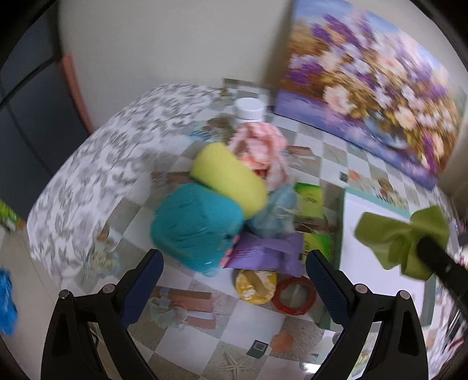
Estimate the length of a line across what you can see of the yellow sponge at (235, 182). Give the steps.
Actual span ≈ 10.1 cm
Endpoints: (198, 153), (265, 205)
Span in the image = √((265 - 198)² + (205 - 153)²) = 85 px
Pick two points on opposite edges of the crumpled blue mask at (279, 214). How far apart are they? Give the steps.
Actual span ≈ 4.8 cm
Endpoints: (266, 203), (294, 226)
Span in the image = √((294 - 266)² + (226 - 203)²) = 36 px
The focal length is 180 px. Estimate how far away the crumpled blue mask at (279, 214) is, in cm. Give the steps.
Depth = focal length · actual span / span in the image = 180 · 4.8 / 36 = 24.0 cm
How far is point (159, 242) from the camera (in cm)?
15.8
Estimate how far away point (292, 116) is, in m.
0.409
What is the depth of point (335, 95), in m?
0.327
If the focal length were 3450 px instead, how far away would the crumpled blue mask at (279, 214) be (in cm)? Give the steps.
Depth = focal length · actual span / span in the image = 3450 · 4.8 / 36 = 460.0 cm
